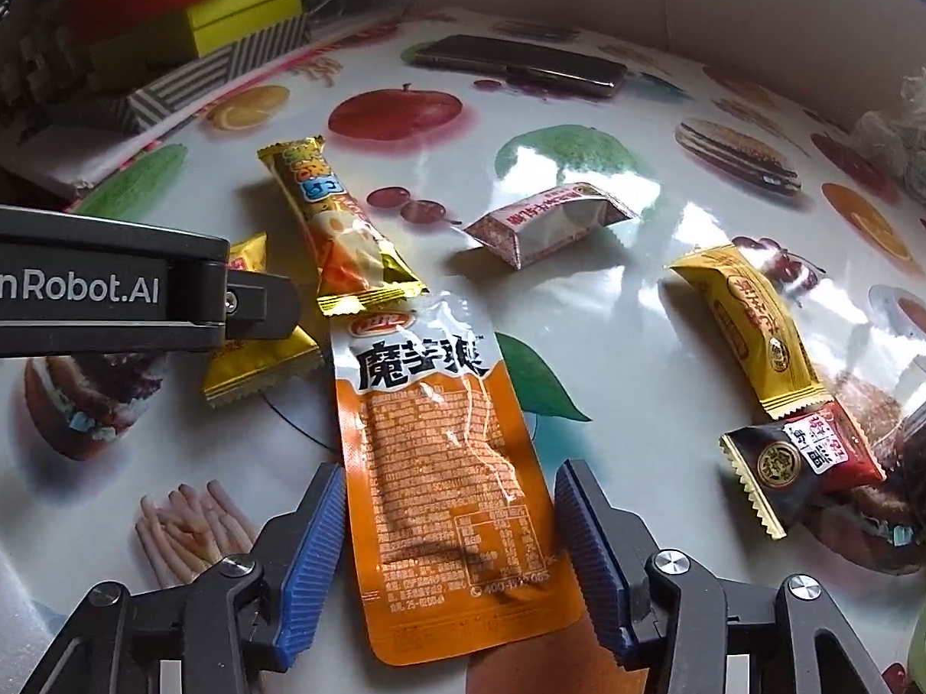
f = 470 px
From the camera's spot, on which side of the dark red packet seen at x=803, y=458 should I tell someone to look for the orange pouch, left or right?
(A) left
(B) right
=> (A) left
From the camera's viewpoint, should the orange pouch be moved right or left to close the sideways gap to the dark red packet seen at x=803, y=458?
(A) left
(B) right
=> (B) right
If this photo were printed on thin paper and held up to a light, would the yellow packet seen at x=749, y=319 look to the left or right of the white-red candy seen at x=543, y=220 when seen from the back?
(A) right
(B) left
=> (B) left
